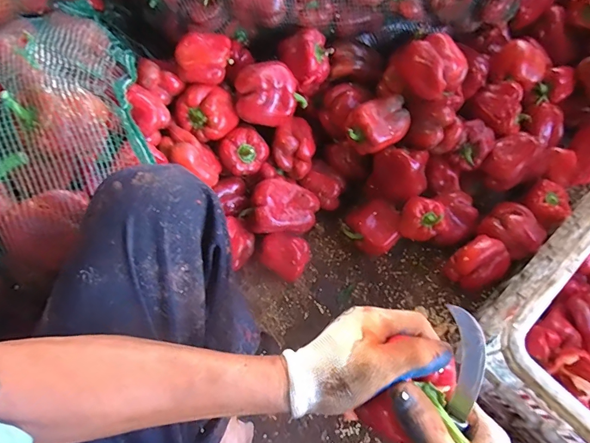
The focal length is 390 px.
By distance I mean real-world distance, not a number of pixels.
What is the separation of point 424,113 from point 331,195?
0.728 ft

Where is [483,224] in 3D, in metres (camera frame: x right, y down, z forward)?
(0.350, 0.006, 0.724)

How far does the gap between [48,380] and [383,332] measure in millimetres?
254

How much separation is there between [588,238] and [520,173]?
0.835 feet

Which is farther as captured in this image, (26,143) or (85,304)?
(26,143)

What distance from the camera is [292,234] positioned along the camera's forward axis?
0.71 metres

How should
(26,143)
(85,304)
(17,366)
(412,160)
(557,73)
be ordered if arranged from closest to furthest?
(17,366)
(85,304)
(26,143)
(412,160)
(557,73)

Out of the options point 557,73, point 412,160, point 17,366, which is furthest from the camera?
point 557,73

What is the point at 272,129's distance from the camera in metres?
0.74

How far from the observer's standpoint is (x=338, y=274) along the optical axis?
752 millimetres

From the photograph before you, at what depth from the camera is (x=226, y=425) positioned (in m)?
0.52

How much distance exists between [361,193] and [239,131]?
0.28m

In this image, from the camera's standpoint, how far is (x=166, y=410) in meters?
0.30

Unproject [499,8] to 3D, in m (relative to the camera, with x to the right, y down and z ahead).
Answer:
(0.369, -0.381, 0.724)

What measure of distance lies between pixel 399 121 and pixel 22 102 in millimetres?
556

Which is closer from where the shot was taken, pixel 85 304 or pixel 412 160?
pixel 85 304

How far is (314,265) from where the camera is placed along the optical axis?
762 millimetres

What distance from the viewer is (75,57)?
0.56 metres

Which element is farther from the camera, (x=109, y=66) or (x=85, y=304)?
(x=109, y=66)

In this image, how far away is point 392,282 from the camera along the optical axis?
0.74 metres

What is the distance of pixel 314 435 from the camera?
64.0cm

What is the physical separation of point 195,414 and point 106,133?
0.35 meters

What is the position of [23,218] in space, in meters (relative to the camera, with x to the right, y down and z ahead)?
(-0.303, -0.003, 0.442)
